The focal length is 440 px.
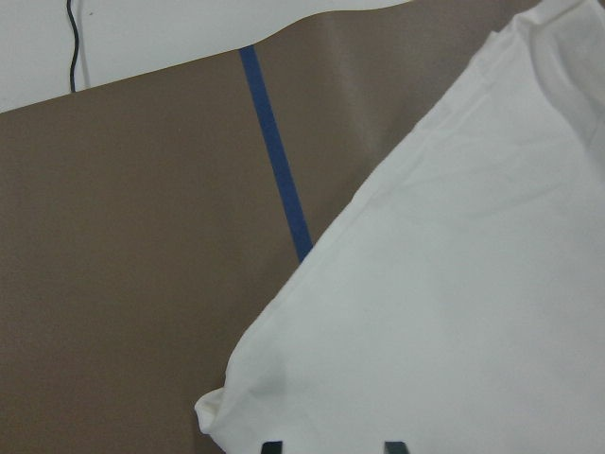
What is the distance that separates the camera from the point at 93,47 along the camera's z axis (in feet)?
1.35

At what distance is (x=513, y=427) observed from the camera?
22.6 cm

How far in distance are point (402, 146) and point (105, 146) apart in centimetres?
18.7

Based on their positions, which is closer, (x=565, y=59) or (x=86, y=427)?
(x=86, y=427)

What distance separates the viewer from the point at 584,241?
25.0cm

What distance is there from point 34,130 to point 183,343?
0.17 meters

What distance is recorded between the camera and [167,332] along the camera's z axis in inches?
9.74

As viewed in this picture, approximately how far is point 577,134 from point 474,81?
0.07 m

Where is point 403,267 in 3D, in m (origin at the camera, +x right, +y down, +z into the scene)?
(0.057, 0.021, 0.251)

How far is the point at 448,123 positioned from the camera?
27.4 cm

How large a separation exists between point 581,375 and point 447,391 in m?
0.07

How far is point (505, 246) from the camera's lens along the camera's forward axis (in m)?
0.25

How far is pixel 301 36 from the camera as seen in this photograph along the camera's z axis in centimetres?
29.3

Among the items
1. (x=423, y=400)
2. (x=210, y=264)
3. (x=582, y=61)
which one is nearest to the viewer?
(x=423, y=400)

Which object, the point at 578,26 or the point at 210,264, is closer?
the point at 210,264

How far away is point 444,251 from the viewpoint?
25.3cm

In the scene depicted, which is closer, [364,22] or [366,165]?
[366,165]

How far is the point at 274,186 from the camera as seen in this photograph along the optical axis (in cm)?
26.7

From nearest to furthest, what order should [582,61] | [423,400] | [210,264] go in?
[423,400] → [210,264] → [582,61]

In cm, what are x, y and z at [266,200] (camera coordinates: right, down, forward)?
(-2.2, -1.7, 26.5)

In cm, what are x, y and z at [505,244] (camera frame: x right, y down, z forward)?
(11.6, 0.9, 25.2)

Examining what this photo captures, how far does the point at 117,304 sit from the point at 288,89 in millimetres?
168

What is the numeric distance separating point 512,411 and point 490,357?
0.095 feet
